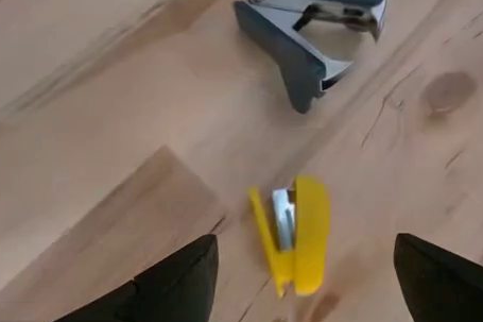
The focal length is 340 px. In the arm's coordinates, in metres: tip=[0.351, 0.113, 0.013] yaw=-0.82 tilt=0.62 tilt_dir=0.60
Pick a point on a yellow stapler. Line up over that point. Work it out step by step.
Yellow stapler: pixel (294, 236)
Where the gripper would land: (310, 248)
Error right in the picture ≈ -0.004 m
Error up in the picture ≈ 0.004 m
Picture right, in the arm's axes = (cos(yaw), sin(yaw)) = (cos(-0.82), sin(-0.82)) = (0.682, -0.731)
Picture up, in the arm's axes = (-sin(yaw), cos(yaw)) = (0.731, 0.682)
Move = error right × picture right + error up × picture up = -0.004 × (0.682, -0.731) + 0.004 × (0.731, 0.682) = (0.000, 0.006) m
Goal = tip + move = (0.351, 0.113) + (0.000, 0.006) = (0.351, 0.119) m
Distance to move = √(0.000² + 0.006²) = 0.006 m
Lined up already (within 0.02 m)? 0.006 < 0.02, so yes
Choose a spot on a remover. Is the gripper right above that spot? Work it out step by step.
Remover: pixel (295, 65)
Where the gripper would land: (310, 248)
Error right in the picture ≈ -0.004 m
Error up in the picture ≈ 0.064 m
Picture right, in the arm's axes = (cos(yaw), sin(yaw)) = (cos(-0.82), sin(-0.82)) = (0.682, -0.731)
Picture up, in the arm's axes = (-sin(yaw), cos(yaw)) = (0.731, 0.682)
Move = error right × picture right + error up × picture up = -0.004 × (0.682, -0.731) + 0.064 × (0.731, 0.682) = (0.044, 0.047) m
Goal = tip + move = (0.351, 0.113) + (0.044, 0.047) = (0.395, 0.160) m
Distance to move = √(0.044² + 0.047²) = 0.064 m
Lined up (within 0.02 m)? 0.064 ≥ 0.02, so no
